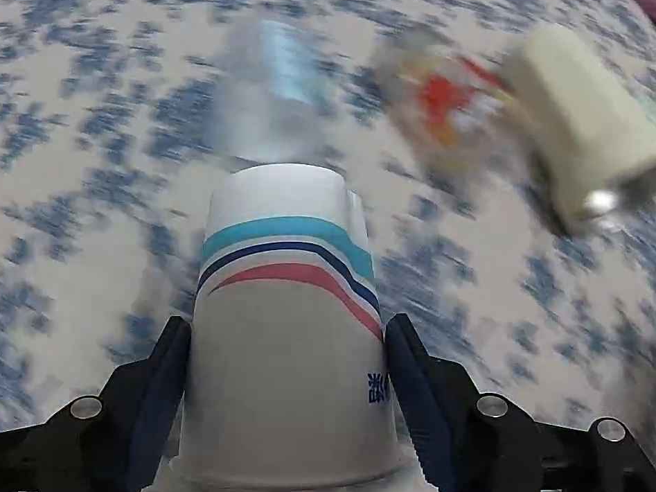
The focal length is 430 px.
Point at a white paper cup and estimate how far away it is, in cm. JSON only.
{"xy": [285, 335], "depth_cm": 9.7}
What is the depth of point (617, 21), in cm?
39.9
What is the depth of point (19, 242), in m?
0.208
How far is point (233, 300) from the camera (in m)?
0.104
